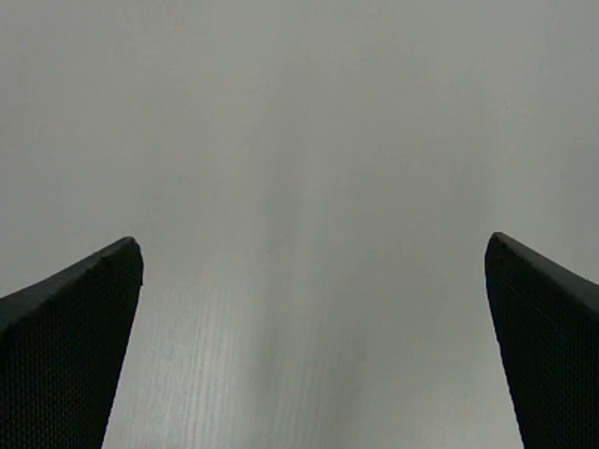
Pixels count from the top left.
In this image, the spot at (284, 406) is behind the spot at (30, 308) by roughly 31.9cm.
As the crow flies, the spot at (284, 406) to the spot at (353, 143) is 20.2cm.
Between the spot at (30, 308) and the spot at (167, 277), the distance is 33.7cm.
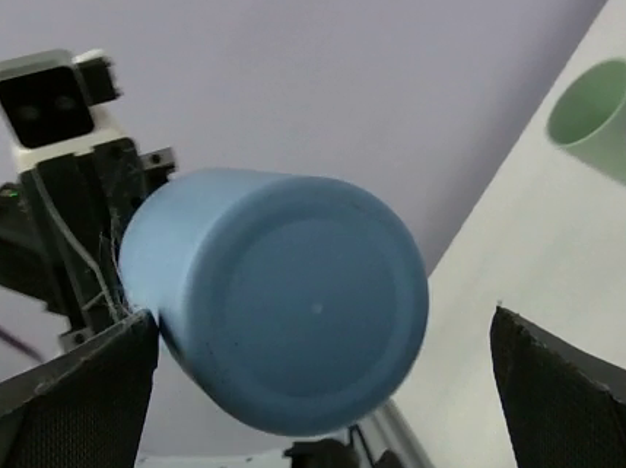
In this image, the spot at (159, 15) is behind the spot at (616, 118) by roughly 28.4cm.
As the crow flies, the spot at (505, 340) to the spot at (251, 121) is 67.0cm.
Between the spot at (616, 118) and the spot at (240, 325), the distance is 41.2cm.
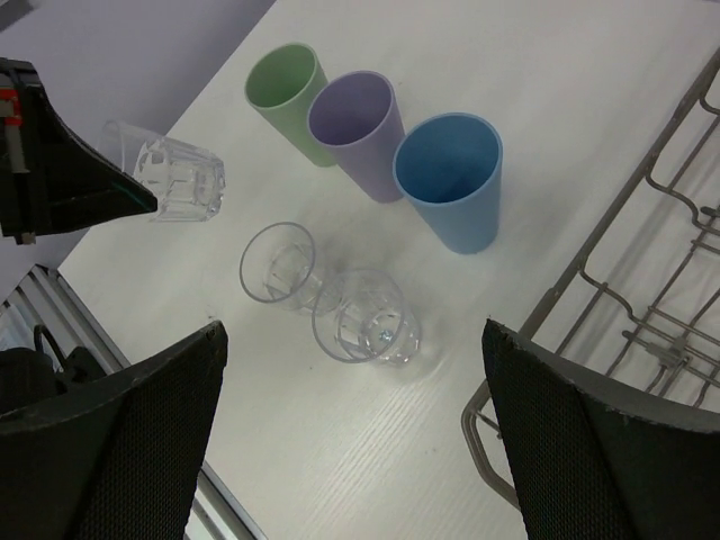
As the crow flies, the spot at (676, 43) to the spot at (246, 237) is 52.0cm.
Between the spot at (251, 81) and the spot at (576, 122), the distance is 34.9cm.
